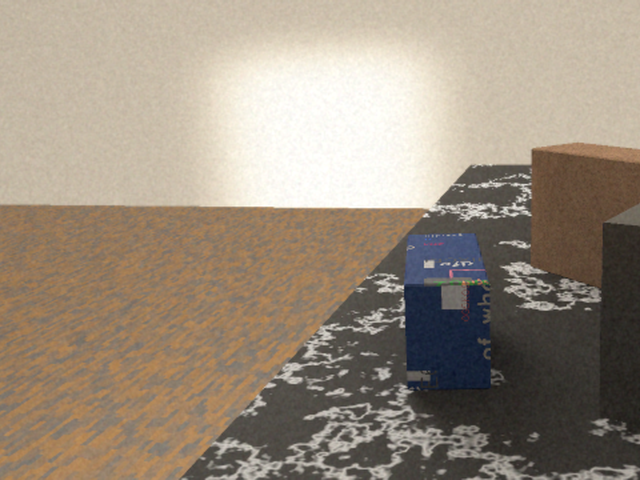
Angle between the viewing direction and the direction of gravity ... 77°
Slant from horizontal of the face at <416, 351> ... 90°
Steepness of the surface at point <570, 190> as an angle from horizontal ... 90°
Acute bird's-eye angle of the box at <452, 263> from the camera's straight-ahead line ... 8°
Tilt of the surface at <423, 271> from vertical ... 90°
